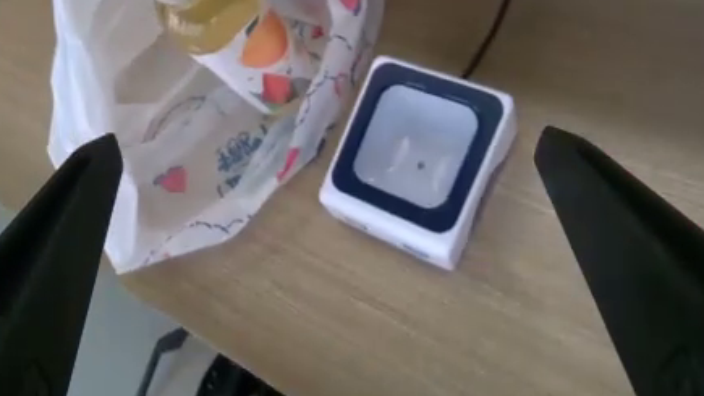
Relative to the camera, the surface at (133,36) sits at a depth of 45 cm.
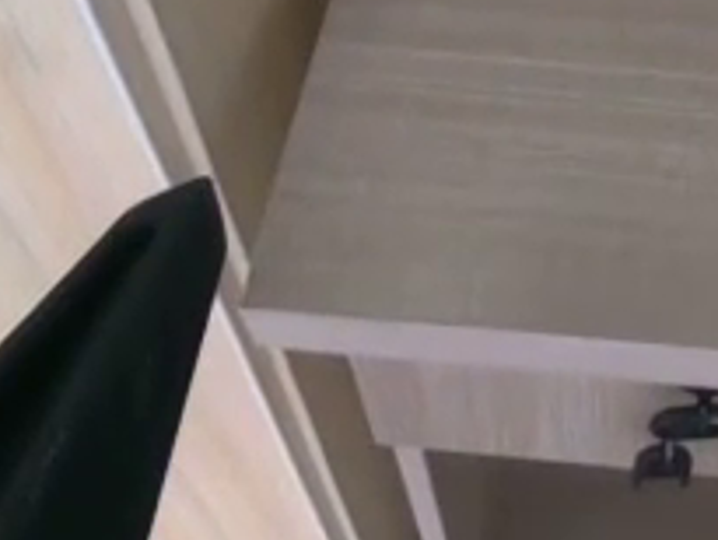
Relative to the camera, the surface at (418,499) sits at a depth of 65 cm.
